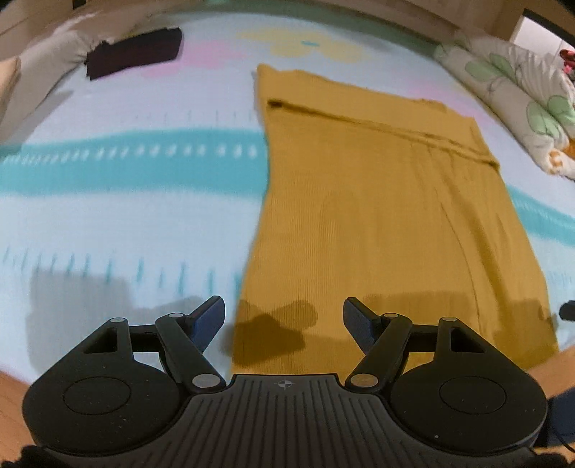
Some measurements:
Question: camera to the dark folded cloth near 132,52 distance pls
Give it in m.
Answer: 0.366

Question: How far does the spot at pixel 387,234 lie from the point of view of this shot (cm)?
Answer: 22.9

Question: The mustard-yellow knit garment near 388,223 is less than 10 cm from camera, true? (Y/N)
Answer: N

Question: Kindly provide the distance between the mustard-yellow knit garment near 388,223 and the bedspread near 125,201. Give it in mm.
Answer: 234

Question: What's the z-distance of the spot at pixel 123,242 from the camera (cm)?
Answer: 17.9

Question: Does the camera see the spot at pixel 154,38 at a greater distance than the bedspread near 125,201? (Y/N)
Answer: Y

